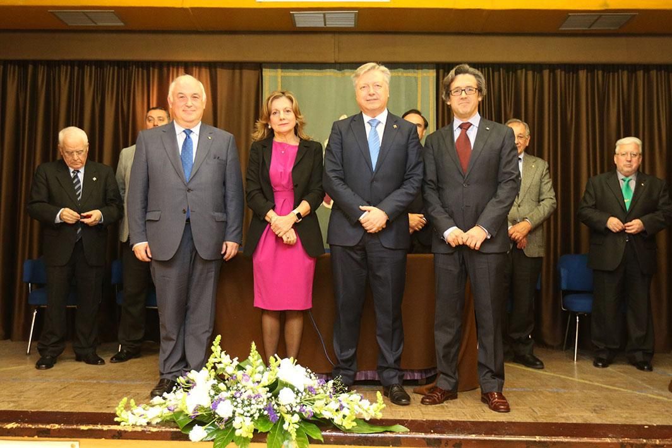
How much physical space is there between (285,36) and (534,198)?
2.82 metres

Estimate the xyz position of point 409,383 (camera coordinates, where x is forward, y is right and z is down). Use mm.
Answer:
(4113, 476, 1034)

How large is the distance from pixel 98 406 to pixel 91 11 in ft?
11.6

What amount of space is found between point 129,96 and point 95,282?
2.27 metres

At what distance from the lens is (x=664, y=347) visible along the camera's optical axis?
19.3 feet

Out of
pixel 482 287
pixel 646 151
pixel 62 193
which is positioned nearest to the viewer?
pixel 482 287

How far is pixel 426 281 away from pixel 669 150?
3641 millimetres

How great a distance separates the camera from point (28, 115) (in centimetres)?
625

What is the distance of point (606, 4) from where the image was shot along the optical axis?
5332 millimetres

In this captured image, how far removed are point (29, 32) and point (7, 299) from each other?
2.58 meters

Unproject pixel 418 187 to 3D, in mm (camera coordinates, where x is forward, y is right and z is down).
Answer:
(3600, 467, -208)

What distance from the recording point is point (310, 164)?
12.5 ft

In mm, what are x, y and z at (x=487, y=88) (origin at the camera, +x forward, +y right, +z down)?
(6234, 1484, -1332)

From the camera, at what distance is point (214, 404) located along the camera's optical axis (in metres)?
1.50

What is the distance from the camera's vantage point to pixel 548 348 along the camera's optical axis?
5.89 meters

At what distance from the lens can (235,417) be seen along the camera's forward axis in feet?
4.77

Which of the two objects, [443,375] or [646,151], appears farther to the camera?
[646,151]

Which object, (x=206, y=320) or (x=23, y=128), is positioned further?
(x=23, y=128)

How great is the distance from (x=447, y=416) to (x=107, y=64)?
485 cm

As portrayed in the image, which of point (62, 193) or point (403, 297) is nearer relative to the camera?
point (403, 297)

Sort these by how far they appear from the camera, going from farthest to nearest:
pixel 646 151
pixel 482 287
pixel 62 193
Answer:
pixel 646 151 > pixel 62 193 > pixel 482 287

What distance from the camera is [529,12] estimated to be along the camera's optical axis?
545 cm

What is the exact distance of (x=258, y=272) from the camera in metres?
3.76
